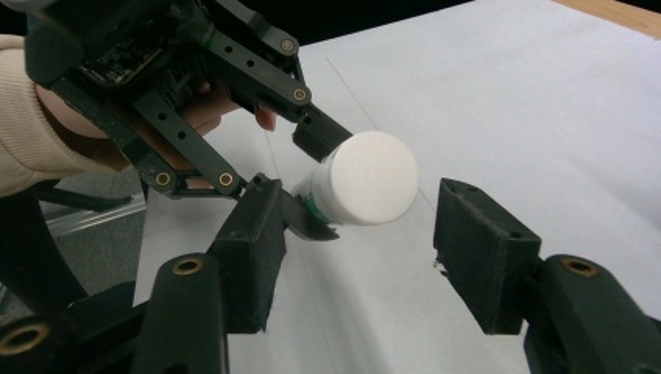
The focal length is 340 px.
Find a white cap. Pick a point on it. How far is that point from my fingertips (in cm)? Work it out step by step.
Where the fingertips would meet: pixel (356, 206), depth ≈ 11.2 cm
White cap: pixel (368, 189), depth ≈ 9.7 cm
Ahead = object depth - fingertip depth = 9.7 - 11.2 = -1.5 cm
Right of the fingertips ≈ 0.2 cm
Down from the fingertips ≈ -0.6 cm
Total distance = √(ahead² + right² + down²) = √((-1.5)² + 0.2² + (-0.6)²) = 1.6 cm
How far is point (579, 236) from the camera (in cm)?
19.5
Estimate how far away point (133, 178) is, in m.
1.506
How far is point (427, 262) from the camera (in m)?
0.199
